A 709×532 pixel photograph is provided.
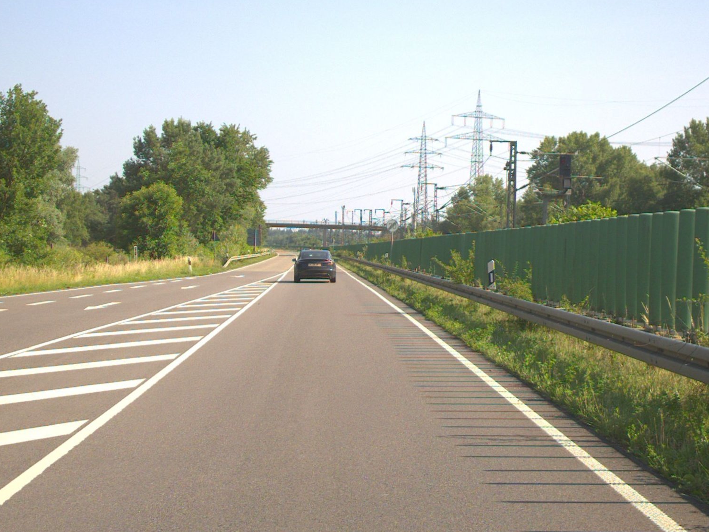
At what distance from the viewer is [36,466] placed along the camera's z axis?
11.0 meters

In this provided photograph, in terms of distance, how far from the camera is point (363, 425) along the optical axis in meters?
13.9

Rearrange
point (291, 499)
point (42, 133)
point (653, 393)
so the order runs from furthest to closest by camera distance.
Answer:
1. point (42, 133)
2. point (653, 393)
3. point (291, 499)

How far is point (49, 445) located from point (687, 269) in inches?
285

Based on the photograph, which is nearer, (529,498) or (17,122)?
(529,498)

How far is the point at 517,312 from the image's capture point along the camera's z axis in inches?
1185

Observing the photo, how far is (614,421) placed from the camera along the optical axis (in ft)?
45.0

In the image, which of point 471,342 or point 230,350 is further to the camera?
point 471,342

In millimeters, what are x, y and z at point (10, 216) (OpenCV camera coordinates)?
(-13691, -1956, 64318)

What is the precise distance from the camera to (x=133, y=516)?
9180mm

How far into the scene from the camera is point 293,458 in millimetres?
11691

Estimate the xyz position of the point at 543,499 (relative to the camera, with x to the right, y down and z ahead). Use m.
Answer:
(1.16, 1.43, 9.96)

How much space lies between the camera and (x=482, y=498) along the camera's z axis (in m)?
9.82

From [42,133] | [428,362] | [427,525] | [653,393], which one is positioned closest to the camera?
[427,525]

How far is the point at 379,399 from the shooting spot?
16.2 metres

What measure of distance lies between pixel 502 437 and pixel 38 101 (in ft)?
177

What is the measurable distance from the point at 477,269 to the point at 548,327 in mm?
11300

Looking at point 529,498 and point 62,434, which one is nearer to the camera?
point 529,498

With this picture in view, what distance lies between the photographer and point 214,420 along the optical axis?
554 inches

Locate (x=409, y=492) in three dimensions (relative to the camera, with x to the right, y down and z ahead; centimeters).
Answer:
(34, 140, 1010)

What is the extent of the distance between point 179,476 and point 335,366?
9804 millimetres

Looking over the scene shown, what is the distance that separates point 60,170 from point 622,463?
57416mm

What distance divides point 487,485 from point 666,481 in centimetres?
122
